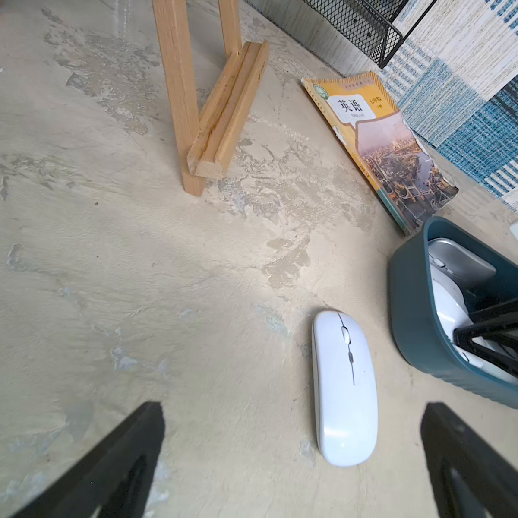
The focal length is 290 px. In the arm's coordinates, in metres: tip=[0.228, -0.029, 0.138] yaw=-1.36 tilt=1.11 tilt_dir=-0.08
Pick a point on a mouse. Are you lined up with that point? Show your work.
Mouse: pixel (342, 365)
Spot straight below the gripper: (200, 431)
Gap right in the image: about 0.097 m
Gap up in the image: about 0.042 m
Image right, in the arm's axes = (cos(yaw), sin(yaw)) = (cos(-1.36), sin(-1.36)) = (0.209, -0.978)
Image up, in the arm's axes = (-sin(yaw), cos(yaw)) = (0.978, 0.209)
Move = gap right * image right + gap up * image up = 0.097 * (0.209, -0.978) + 0.042 * (0.978, 0.209) = (0.061, -0.086) m
Goal = tip + move = (0.228, -0.029) + (0.061, -0.086) = (0.289, -0.115) m
Distance to move = sqrt(0.061^2 + (-0.086)^2) = 0.105 m
Lined up (within 0.02 m)? 0.105 >= 0.02, so no
